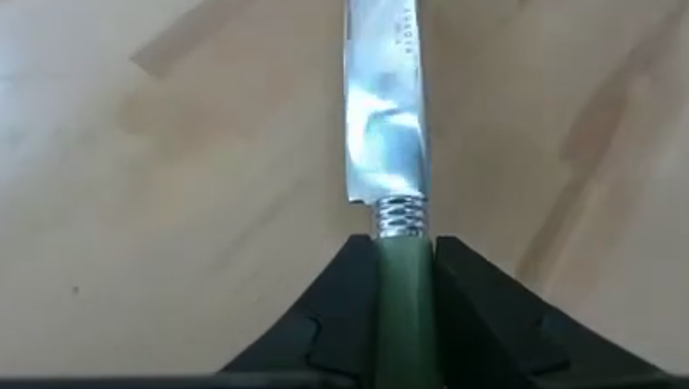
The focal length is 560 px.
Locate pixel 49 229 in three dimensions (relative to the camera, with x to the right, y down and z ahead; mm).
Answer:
(-68, 8, 130)

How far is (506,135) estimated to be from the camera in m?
0.148

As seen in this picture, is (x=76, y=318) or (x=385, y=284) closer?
(x=385, y=284)

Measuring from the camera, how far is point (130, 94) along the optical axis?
14.8 cm

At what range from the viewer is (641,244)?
13.5 centimetres

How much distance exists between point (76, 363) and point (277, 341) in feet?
0.234

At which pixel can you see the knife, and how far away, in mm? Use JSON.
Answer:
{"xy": [384, 175], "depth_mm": 115}

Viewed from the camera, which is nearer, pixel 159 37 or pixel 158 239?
pixel 158 239

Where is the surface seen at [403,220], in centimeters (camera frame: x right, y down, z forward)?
(1.1, 0.5, 10.8)

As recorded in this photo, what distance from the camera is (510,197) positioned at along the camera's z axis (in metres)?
0.139

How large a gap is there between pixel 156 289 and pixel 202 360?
0.019 m

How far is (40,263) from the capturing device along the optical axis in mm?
126

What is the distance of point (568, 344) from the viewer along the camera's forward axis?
0.214 ft

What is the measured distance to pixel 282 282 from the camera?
127 mm

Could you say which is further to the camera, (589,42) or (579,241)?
(589,42)

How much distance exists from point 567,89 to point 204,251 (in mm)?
108

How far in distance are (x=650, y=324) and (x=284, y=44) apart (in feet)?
0.385

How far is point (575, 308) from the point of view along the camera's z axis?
12.7cm
